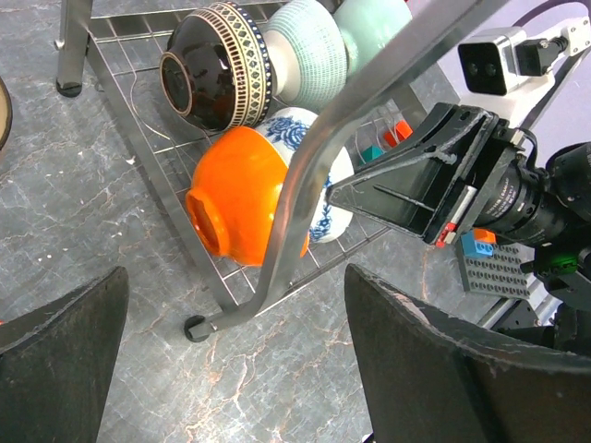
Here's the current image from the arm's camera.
Measured from the fingertips, the rack leg at (68, 78) is 12.2 inches away.
Laterally, the blue-and-white floral ceramic bowl at (283, 128) lies away from the gripper tips by 1.4 inches right.
The axial distance from the jaws to the blue-and-white floral ceramic bowl at (283, 128) is 6.5 inches.
